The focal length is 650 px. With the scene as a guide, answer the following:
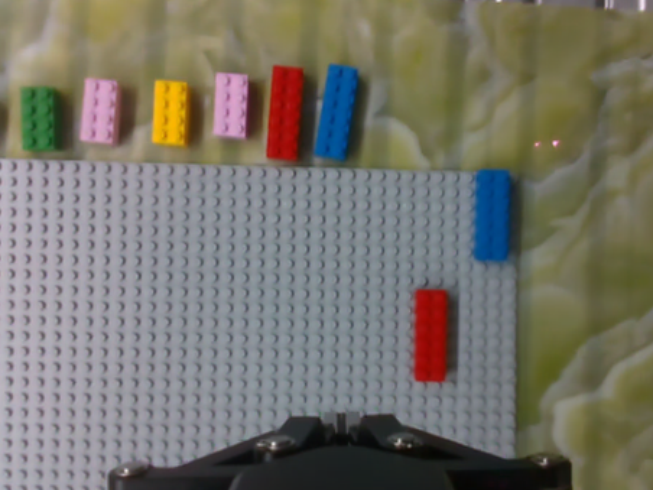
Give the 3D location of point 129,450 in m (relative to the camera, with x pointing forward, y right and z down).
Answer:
(0.344, -0.102, 0.106)

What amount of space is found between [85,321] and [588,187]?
27.5 cm

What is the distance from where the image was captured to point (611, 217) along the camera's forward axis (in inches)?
13.70

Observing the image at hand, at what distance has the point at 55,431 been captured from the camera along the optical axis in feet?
1.12

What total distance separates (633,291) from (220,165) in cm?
23.1

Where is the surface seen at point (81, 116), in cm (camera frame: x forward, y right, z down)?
(34.6, -12.7, -6.7)

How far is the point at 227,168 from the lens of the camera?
1.124 ft

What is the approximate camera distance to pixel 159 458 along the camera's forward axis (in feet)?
1.12

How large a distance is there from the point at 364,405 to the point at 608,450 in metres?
0.13

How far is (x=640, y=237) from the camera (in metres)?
0.35

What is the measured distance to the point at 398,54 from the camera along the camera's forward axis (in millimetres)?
348

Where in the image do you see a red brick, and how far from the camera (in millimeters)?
(431, 334), 338 millimeters

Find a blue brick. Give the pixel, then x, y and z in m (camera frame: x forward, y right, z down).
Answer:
(493, 214), at (0.338, 0.087, -0.016)

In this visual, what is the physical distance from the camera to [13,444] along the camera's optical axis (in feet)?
1.12

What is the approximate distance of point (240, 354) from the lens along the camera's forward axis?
343mm

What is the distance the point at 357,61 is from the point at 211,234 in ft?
0.40
